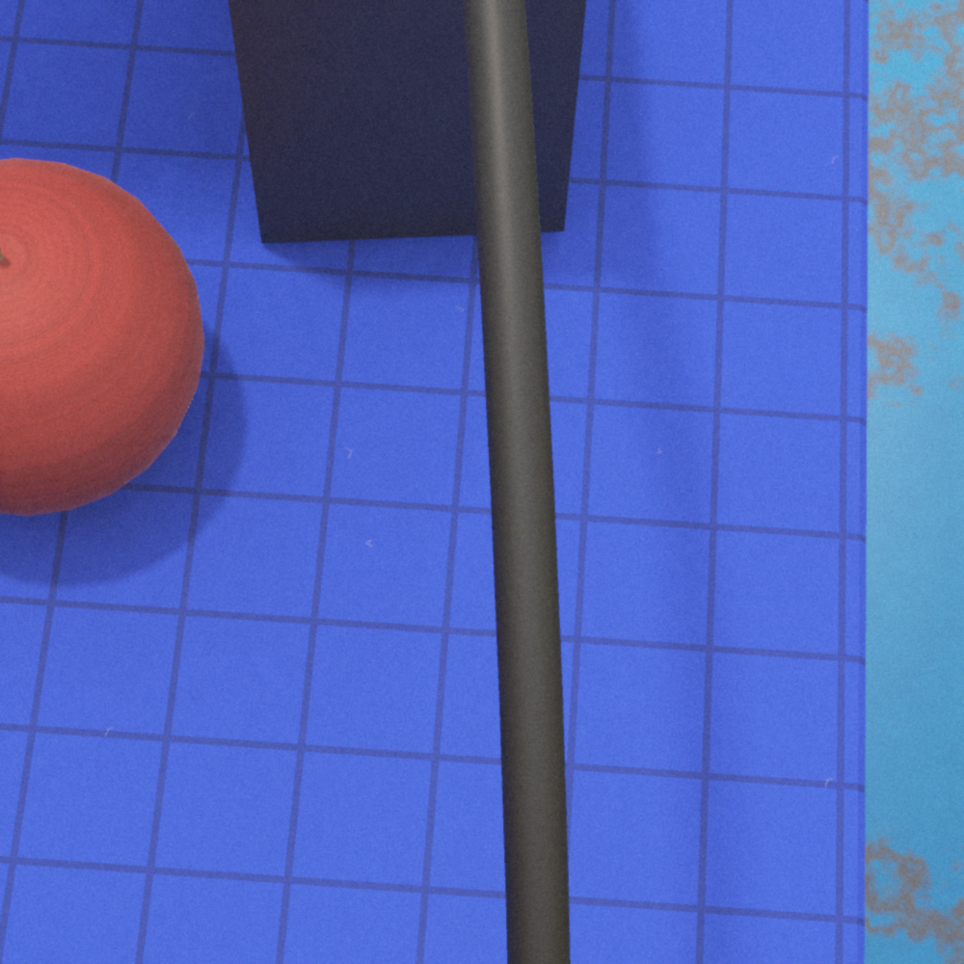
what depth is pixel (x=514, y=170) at 34.8 centimetres.
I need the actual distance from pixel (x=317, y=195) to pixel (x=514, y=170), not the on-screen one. 24.2 centimetres.
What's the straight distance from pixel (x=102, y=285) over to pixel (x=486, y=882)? 15.8 centimetres.
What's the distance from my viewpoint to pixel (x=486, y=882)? 54.4 centimetres.
